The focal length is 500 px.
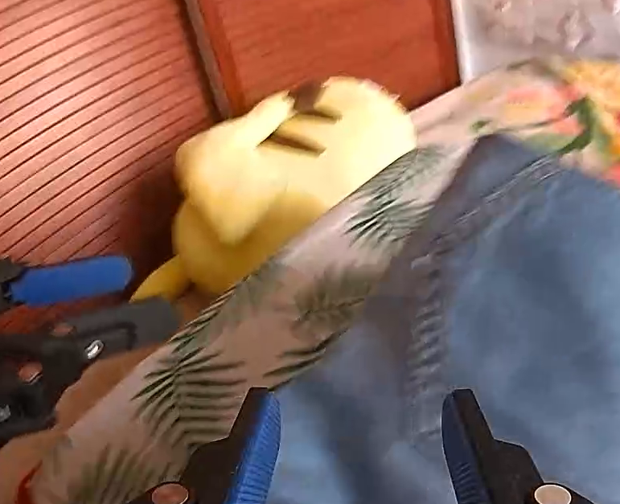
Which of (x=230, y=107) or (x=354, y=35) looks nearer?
(x=230, y=107)

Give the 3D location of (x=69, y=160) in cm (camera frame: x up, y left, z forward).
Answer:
(13.4, 34.4, 68.3)

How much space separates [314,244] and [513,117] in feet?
2.801

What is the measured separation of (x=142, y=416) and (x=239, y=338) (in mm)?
79

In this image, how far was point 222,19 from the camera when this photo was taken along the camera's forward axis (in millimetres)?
799

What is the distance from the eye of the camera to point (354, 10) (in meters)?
1.006

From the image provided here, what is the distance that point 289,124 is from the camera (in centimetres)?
75.7

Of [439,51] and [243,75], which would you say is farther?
[439,51]

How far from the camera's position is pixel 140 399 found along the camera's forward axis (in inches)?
11.92

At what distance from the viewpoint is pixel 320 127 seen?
76.0 cm

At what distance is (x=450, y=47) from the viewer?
1.275 m

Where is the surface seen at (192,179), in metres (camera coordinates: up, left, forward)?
(0.094, 0.152, 0.662)

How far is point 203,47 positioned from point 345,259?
0.569 meters

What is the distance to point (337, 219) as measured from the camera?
1.324 feet

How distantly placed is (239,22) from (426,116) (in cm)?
50.9

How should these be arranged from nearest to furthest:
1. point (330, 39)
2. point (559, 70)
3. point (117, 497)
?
point (117, 497)
point (330, 39)
point (559, 70)

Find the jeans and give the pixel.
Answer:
(534,309)

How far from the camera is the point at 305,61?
95.8 cm
